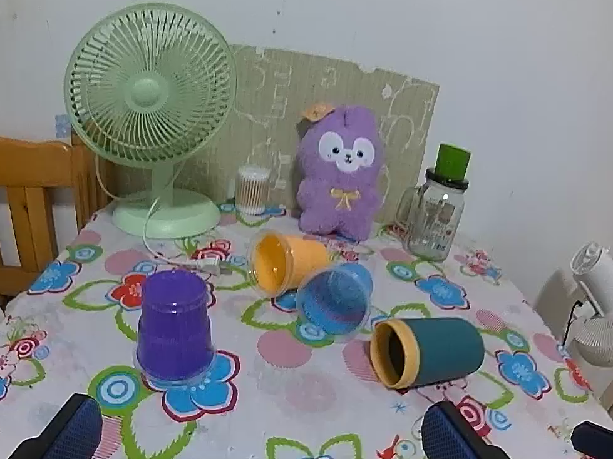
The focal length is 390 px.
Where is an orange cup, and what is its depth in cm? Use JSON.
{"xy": [282, 261], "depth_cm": 45.1}
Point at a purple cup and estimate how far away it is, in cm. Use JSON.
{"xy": [174, 326], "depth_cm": 29.3}
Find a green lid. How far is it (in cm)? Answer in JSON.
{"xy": [452, 160], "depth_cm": 51.1}
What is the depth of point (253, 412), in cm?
30.3
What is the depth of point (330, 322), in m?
0.41
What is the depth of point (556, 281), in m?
0.78
